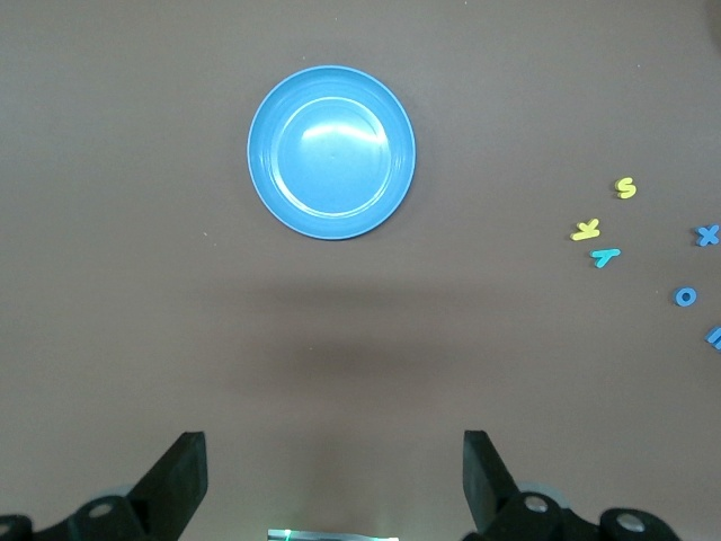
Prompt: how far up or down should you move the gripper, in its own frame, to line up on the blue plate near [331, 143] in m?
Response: Up by 0.188 m

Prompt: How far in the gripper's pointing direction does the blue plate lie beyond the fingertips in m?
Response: About 0.379 m

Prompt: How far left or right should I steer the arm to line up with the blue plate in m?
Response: Left by 0.029 m

